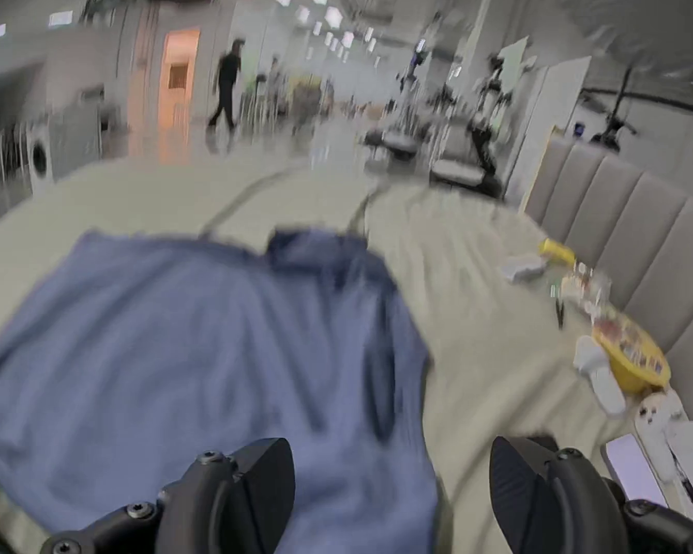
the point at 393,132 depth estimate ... 3788 mm.
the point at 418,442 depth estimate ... 243 mm.
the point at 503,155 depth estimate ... 3161 mm.
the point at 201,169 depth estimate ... 910 mm.
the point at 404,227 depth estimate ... 662 mm.
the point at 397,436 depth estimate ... 248 mm.
